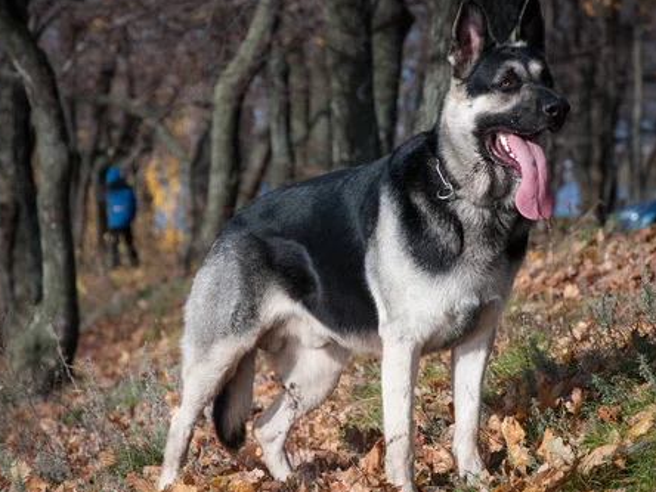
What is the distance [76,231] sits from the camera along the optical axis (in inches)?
1221

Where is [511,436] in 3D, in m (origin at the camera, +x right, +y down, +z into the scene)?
(0.94, 0.97, 4.31)

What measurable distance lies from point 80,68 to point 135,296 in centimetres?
908

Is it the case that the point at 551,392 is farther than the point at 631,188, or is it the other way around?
the point at 631,188

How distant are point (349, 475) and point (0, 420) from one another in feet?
8.97

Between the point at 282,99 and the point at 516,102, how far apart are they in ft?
46.6

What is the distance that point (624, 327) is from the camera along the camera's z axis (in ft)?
17.9

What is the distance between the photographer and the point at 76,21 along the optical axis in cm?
1571

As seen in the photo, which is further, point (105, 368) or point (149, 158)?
point (149, 158)

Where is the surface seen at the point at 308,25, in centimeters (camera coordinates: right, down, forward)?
(-33, -375, 1471)

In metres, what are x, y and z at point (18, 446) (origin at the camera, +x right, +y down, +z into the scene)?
(-1.94, 1.26, 5.45)

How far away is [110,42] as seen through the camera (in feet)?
59.5

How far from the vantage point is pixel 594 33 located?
2334 centimetres

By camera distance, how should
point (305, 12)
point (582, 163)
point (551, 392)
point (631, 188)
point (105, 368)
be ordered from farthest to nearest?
point (631, 188), point (582, 163), point (305, 12), point (105, 368), point (551, 392)

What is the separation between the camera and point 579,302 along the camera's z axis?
22.2 ft

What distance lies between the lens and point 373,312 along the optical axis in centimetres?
443

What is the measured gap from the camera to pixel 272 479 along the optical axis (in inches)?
197

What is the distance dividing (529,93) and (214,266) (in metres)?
2.09

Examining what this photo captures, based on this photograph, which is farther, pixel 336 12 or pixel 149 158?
pixel 149 158

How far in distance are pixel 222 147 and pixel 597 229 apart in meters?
6.32

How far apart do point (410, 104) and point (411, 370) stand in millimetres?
25816

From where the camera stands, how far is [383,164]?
15.1 ft

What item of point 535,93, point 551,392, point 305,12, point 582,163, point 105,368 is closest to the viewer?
point 535,93
